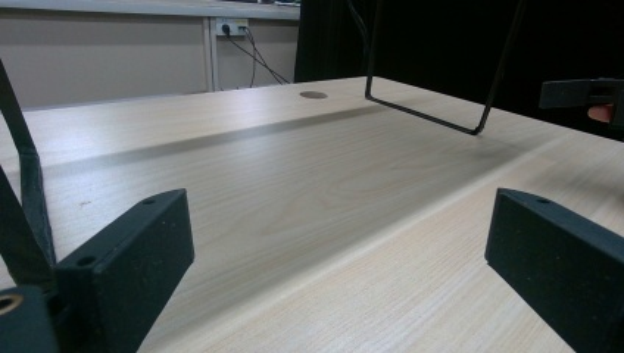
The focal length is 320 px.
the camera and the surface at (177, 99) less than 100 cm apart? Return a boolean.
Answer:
true
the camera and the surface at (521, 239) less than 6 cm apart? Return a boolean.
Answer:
false
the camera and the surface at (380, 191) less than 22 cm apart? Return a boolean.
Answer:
false
